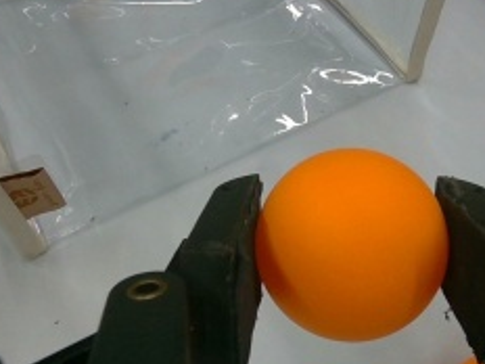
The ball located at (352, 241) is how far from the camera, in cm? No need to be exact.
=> ~7 centimetres.
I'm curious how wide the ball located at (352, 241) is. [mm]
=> ~33 millimetres.
